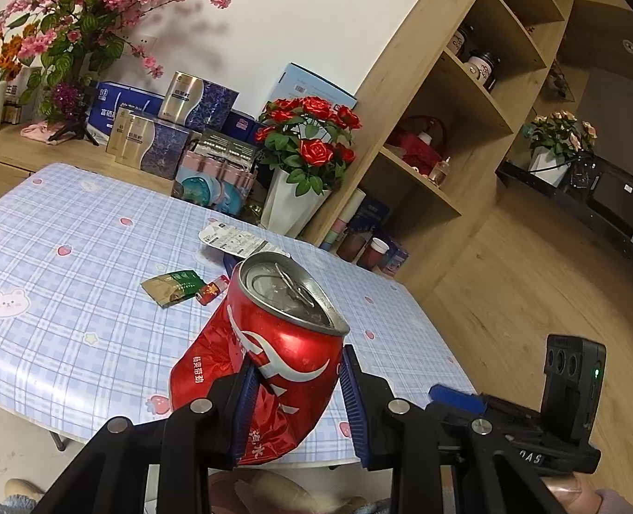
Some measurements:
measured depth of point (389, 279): 107.9 centimetres.
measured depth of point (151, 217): 52.3 centimetres.
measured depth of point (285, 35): 78.7 centimetres.
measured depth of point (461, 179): 94.4 centimetres.
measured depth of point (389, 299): 83.8 centimetres.
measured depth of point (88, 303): 28.2 centimetres.
